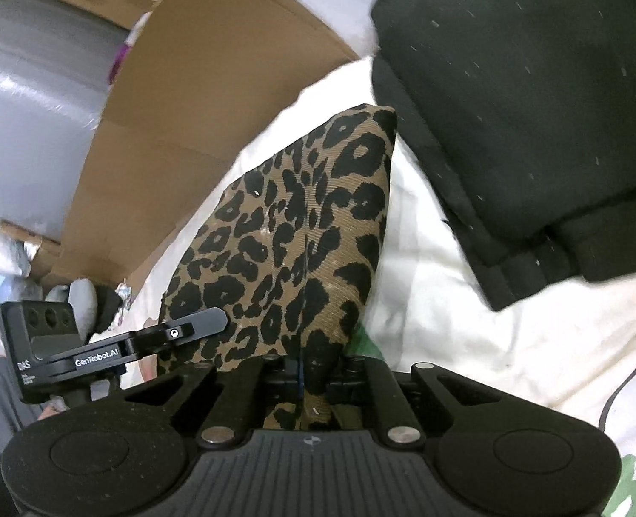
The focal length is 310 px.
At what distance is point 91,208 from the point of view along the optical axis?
0.480 meters

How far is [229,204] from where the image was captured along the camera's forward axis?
235 mm

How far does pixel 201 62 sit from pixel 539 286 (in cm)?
35.0

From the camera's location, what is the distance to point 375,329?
18.0 cm

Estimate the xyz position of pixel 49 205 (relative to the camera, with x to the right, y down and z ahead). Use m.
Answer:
(-0.583, -0.120, 0.500)

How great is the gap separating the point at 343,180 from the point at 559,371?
0.126 meters

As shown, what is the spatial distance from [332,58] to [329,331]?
307 mm

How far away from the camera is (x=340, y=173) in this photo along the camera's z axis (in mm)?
124

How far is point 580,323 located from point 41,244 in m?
0.949

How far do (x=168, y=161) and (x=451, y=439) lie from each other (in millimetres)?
471

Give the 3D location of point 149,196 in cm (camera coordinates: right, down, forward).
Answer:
(-28.2, -10.6, 47.6)

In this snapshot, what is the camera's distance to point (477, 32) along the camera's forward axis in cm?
11.4

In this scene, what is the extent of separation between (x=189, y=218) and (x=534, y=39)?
539 millimetres

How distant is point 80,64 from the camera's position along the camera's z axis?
0.387m

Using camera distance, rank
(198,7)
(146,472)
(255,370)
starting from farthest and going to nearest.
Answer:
(198,7)
(255,370)
(146,472)

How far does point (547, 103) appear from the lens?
0.094 metres

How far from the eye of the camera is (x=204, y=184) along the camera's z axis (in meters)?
0.471

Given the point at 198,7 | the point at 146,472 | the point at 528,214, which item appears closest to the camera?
the point at 146,472

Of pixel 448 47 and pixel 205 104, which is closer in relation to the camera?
pixel 448 47

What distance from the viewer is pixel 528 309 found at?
0.124m

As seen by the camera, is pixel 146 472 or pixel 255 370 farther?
pixel 255 370

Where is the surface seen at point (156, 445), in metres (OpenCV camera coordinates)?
(-0.031, 0.036, 0.048)

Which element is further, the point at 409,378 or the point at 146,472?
the point at 409,378
